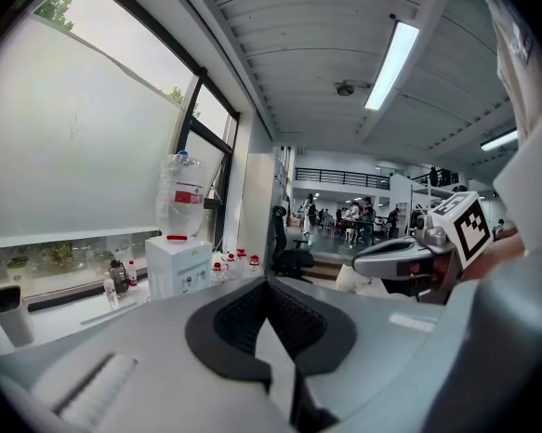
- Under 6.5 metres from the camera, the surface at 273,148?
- yes
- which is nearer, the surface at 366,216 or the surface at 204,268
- the surface at 204,268
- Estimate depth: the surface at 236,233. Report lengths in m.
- 1.92 metres
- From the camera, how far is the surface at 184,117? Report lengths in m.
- 1.00 metres
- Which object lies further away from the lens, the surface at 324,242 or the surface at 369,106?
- the surface at 324,242
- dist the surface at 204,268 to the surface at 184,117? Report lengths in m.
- 1.31 metres
